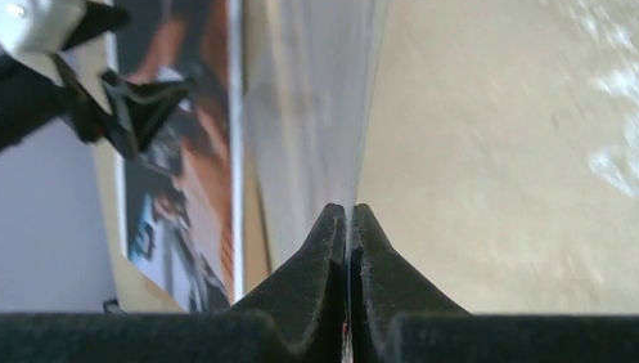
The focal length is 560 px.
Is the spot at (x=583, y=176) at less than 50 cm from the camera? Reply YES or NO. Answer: YES.
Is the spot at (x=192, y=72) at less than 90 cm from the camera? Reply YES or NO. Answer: YES.
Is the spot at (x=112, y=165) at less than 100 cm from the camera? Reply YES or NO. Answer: YES.
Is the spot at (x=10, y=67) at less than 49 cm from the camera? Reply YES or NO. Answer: YES.
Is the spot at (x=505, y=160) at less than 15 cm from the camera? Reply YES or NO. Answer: NO.
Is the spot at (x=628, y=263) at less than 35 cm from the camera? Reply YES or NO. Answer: YES.
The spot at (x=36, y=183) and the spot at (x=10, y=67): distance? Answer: 49.5 cm.
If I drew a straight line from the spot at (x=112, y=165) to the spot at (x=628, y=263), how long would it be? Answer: 66.9 cm.
